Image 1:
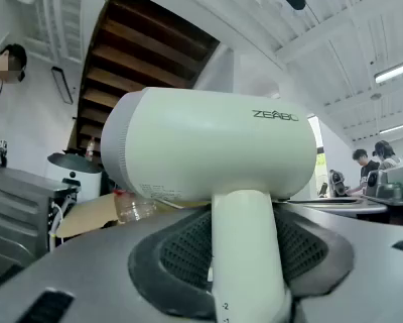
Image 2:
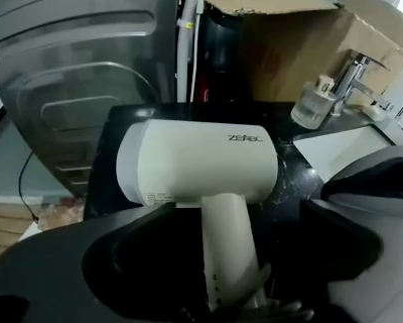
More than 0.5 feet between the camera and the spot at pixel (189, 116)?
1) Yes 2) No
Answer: 1)
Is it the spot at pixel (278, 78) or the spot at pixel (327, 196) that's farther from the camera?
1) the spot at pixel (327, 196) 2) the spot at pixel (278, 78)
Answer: 2)
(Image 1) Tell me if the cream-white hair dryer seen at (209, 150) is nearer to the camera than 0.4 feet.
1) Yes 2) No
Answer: 1)
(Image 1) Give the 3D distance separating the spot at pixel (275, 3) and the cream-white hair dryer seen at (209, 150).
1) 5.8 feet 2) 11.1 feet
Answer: 1)
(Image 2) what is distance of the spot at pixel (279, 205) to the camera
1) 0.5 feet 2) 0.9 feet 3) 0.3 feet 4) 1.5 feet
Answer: 1)
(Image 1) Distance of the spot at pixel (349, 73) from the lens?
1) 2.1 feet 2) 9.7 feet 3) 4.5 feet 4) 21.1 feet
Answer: 3)
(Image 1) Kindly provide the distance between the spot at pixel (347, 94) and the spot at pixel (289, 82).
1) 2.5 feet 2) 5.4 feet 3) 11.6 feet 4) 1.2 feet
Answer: 2)
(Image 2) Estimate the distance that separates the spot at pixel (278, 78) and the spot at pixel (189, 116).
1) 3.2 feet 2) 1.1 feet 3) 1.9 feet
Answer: 2)
